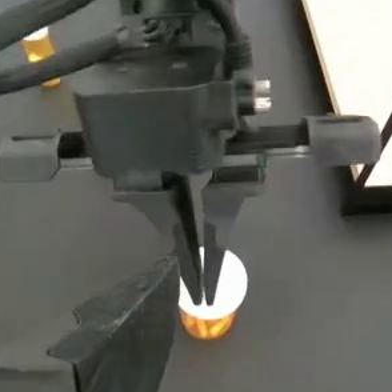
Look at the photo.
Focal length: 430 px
Find the depth of the orange bottle @ 213,316.
Answer:
26.4 cm
checking depth order, the surface at 172,26 or the surface at 277,289 nearer the camera?
Answer:
The surface at 172,26
how far between the orange bottle @ 213,316 and the surface at 256,211
Answer:
12.3 cm
